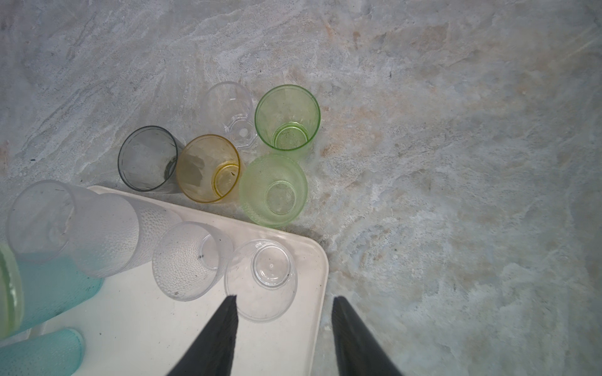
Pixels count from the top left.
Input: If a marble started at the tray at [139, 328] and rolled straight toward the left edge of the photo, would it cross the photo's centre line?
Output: No.
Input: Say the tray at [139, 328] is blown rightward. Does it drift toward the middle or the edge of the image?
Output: The middle.
